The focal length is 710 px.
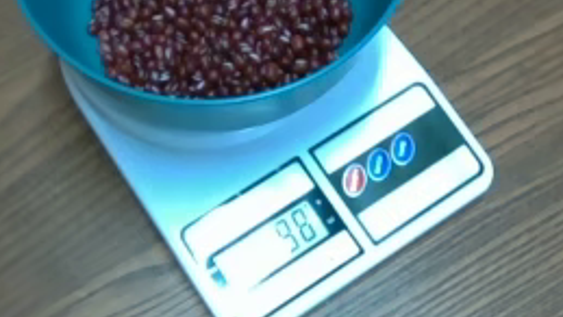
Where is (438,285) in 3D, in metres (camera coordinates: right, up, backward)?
(0.075, -0.061, -0.338)

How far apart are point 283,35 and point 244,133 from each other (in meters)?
0.048

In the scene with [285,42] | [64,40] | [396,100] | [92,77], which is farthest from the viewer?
[396,100]

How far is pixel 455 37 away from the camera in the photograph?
0.392m

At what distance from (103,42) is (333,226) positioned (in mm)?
138

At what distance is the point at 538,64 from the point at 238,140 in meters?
0.172

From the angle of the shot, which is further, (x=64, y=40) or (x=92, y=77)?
(x=64, y=40)

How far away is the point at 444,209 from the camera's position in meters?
0.339

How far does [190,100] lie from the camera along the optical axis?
0.863ft

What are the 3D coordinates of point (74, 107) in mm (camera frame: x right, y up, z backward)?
(-109, 26, -373)

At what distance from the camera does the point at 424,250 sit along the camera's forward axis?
0.345 meters

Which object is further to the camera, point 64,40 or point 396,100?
point 396,100

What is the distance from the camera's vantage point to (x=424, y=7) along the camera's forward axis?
1.311ft

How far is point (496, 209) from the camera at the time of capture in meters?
0.353

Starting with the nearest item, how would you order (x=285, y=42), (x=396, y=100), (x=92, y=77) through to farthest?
(x=92, y=77)
(x=285, y=42)
(x=396, y=100)

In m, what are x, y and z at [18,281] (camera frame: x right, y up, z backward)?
(-0.128, -0.060, -0.336)

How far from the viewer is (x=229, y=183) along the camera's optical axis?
1.096 ft

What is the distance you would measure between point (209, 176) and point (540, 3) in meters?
0.211

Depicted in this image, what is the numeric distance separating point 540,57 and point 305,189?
0.154 metres

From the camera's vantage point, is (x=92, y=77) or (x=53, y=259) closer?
(x=92, y=77)

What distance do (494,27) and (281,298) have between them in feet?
0.635

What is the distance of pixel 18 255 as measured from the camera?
341mm

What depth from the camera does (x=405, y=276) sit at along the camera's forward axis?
339mm
